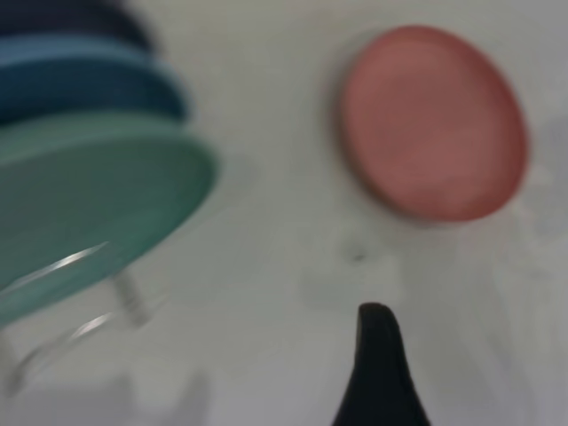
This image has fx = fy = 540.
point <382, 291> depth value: 0.460 m
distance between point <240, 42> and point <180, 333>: 0.257 m
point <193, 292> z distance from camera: 0.402 m
